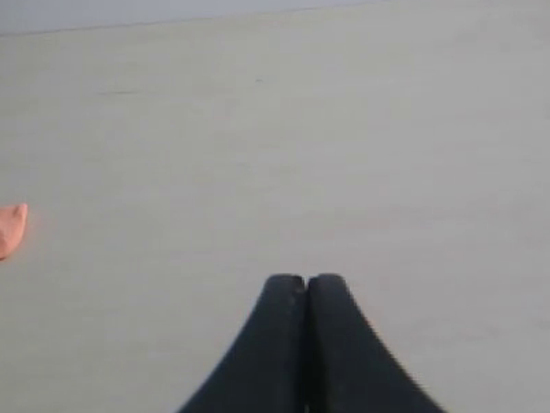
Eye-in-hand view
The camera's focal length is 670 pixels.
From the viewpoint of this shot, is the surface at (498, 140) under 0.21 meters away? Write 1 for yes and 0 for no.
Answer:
0
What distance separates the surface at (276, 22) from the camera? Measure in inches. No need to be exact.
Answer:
26 inches
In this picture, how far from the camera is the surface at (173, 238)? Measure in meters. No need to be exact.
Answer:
0.41 meters
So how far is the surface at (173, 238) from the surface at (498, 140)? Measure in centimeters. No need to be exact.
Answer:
24 centimeters
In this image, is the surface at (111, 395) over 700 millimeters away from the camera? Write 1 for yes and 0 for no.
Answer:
0
